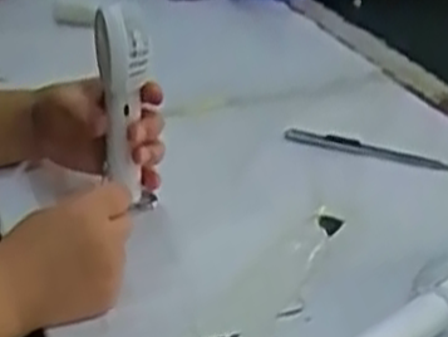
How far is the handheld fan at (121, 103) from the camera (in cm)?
66.1
